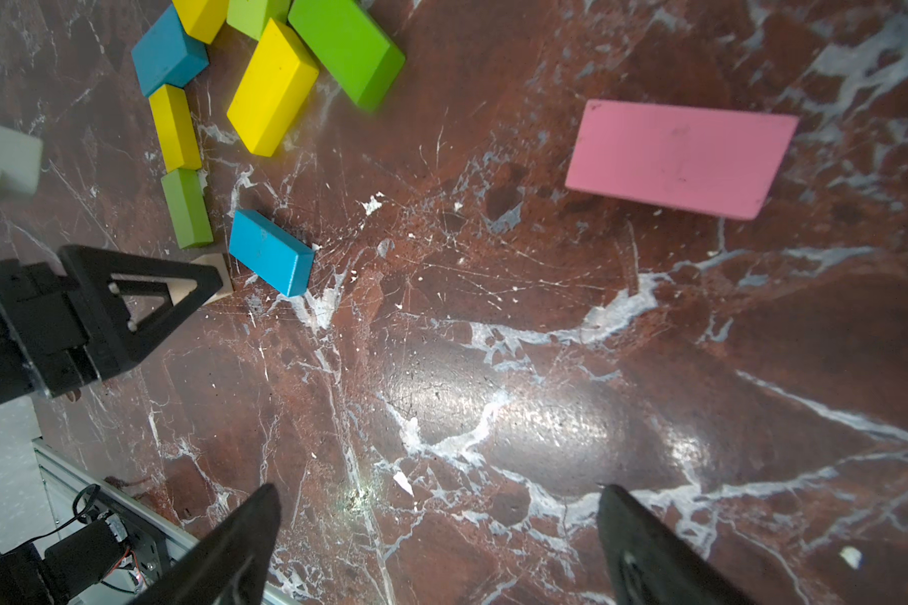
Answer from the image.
How far from the camera would you say the yellow wooden block at pixel <282, 68> is? Use a full sentence. From the lens, the yellow wooden block at pixel <282, 68> is about 18.2 centimeters away.
How far from the camera would you say the green block at pixel <336, 28> is? Use a full sentence. From the lens, the green block at pixel <336, 28> is about 16.3 centimeters away.
How far from the camera would you say the pink block at pixel <689, 158> is? Use a full sentence. From the lens, the pink block at pixel <689, 158> is about 11.3 centimeters away.
How far from the camera would you say the blue block at pixel <265, 248> is? Use a full sentence. From the lens, the blue block at pixel <265, 248> is about 21.4 centimeters away.
Which way should the end effector shift to line up with the blue block at pixel <265, 248>, left or right? Use a full sentence. In this image, the blue block at pixel <265, 248> sits on the gripper's left.
Need to align with the green block at pixel <336, 28>: what's my horizontal and vertical correction? Use a full sentence. The planar move that aligns the end effector with the green block at pixel <336, 28> is 5.0 centimeters left and 12.5 centimeters up.
